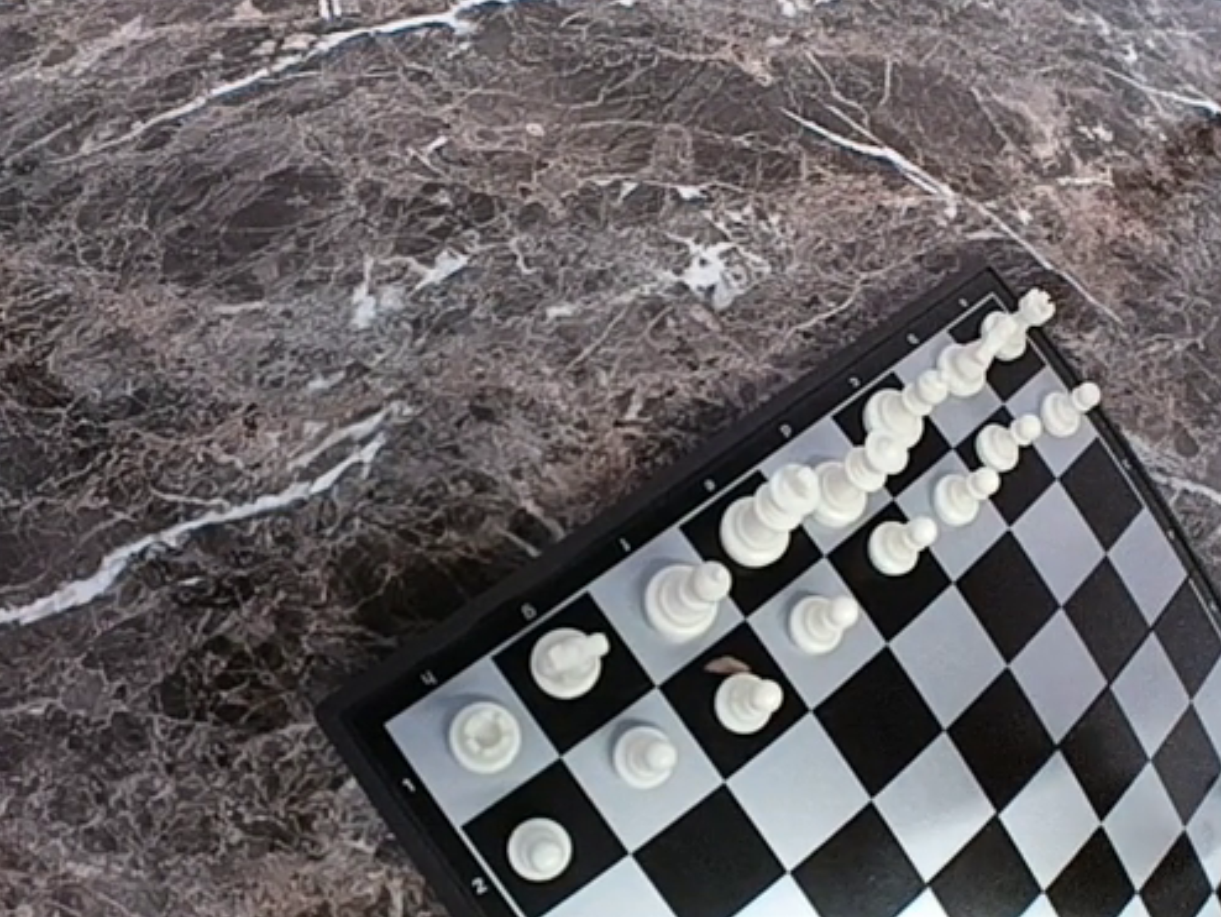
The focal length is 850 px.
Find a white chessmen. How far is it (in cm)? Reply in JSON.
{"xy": [685, 594], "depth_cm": 22.1}
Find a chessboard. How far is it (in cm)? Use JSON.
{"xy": [920, 871], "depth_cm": 20.9}
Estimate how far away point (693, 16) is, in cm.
30.8
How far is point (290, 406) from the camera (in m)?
0.254
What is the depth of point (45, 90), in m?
0.287
